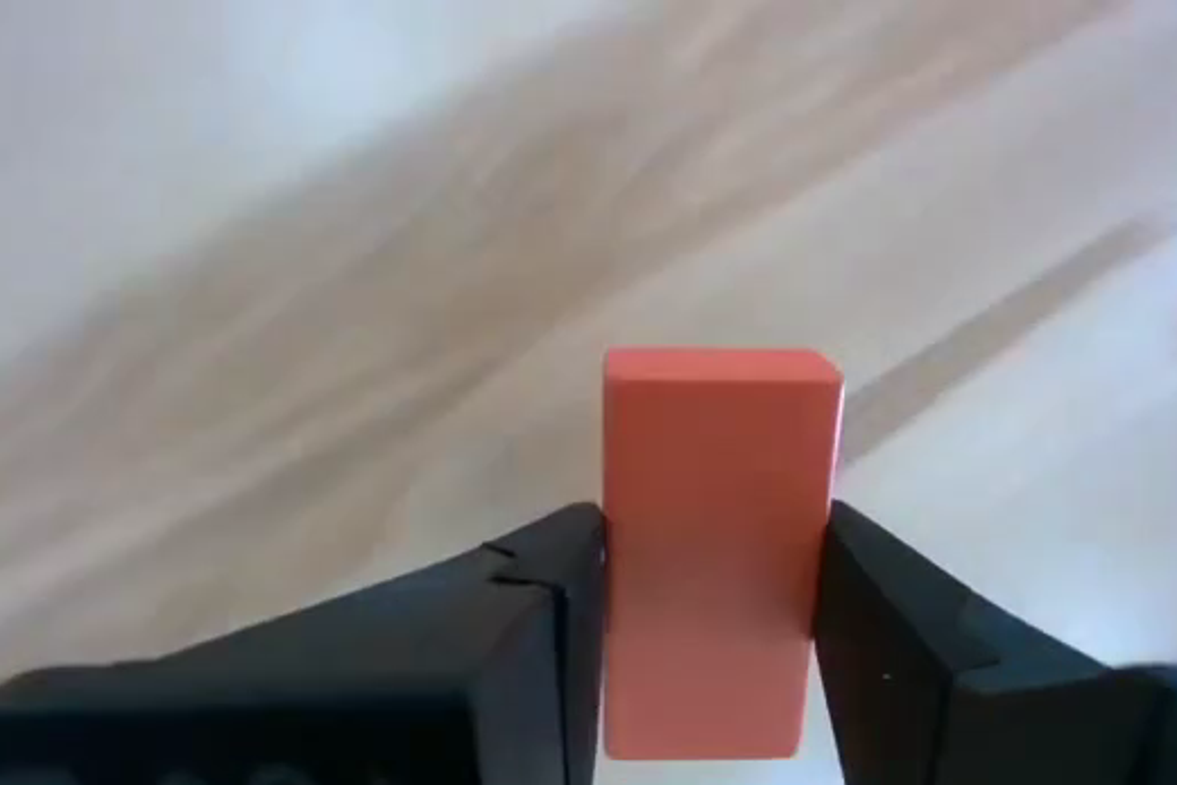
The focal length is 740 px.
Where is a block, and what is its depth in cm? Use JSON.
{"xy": [720, 417], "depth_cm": 9.3}
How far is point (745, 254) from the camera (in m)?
0.142
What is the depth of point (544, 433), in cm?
14.1
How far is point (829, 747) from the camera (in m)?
0.169
